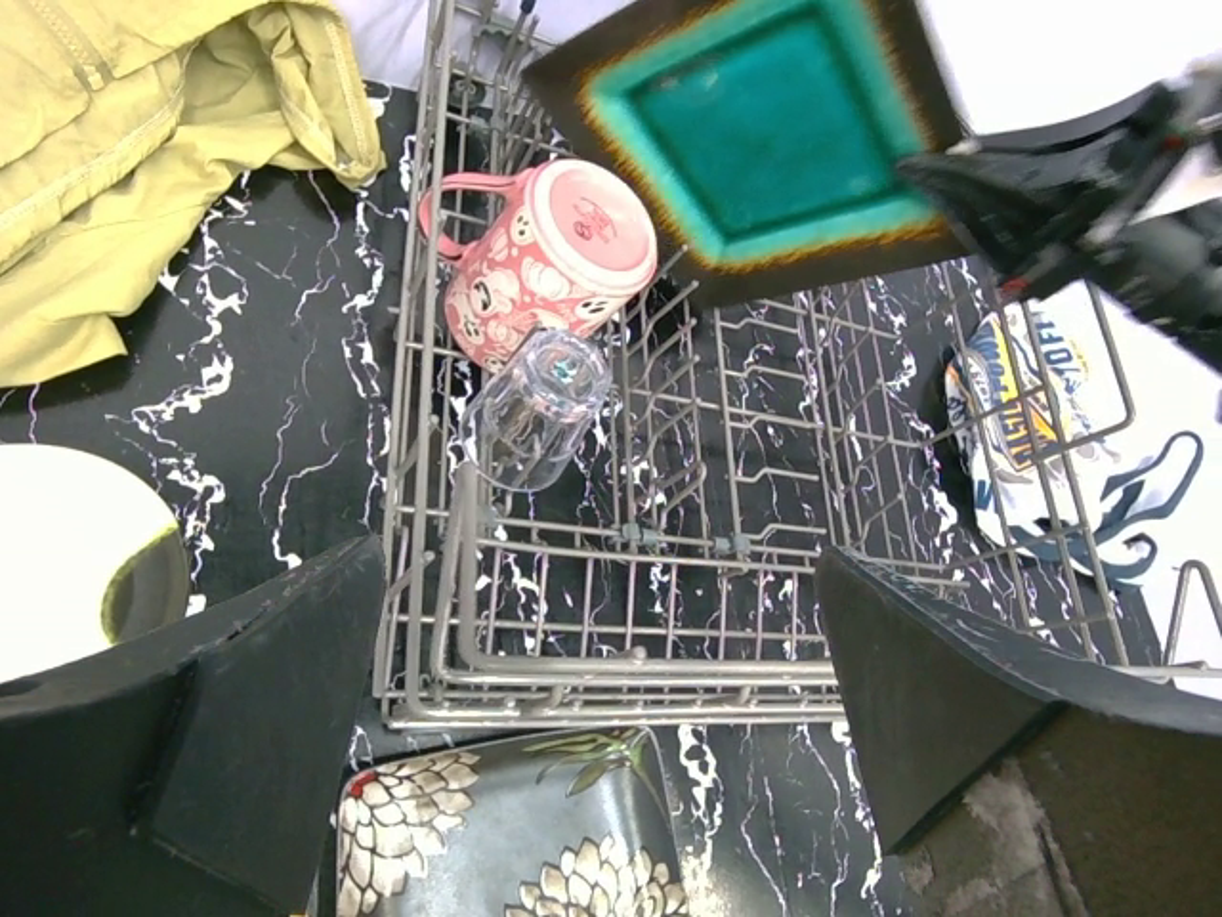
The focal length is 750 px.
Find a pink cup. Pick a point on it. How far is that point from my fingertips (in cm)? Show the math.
Where the fingertips would meet: at (604, 562), depth: about 14.9 cm
Pink cup: at (566, 256), depth: about 38.6 cm
Ahead = object depth - fingertip depth = 38.6 - 14.9 = 23.7 cm
Right of the fingertips: about -2.3 cm
Down from the fingertips: about -12.7 cm
Total distance = sqrt(ahead^2 + right^2 + down^2) = sqrt(23.7^2 + (-2.3)^2 + (-12.7)^2) = 27.0 cm
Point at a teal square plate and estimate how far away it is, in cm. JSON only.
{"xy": [760, 119], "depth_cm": 40.2}
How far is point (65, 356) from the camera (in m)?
0.396
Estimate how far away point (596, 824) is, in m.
0.441
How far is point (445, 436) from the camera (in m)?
0.490
